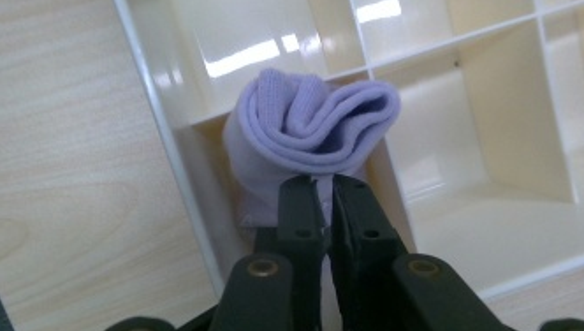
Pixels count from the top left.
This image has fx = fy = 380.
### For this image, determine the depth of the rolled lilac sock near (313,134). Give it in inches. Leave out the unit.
3.2

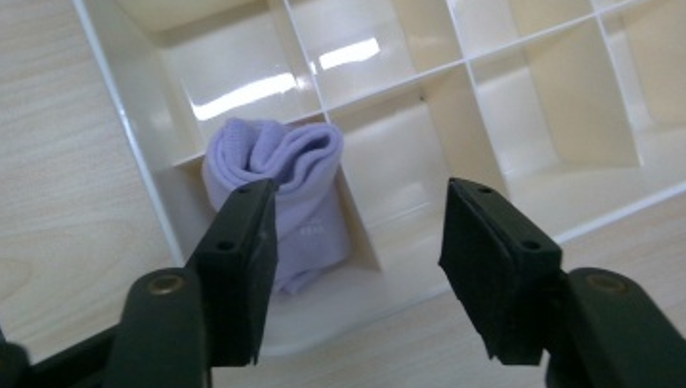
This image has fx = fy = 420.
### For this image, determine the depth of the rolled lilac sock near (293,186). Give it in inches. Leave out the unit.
4.9

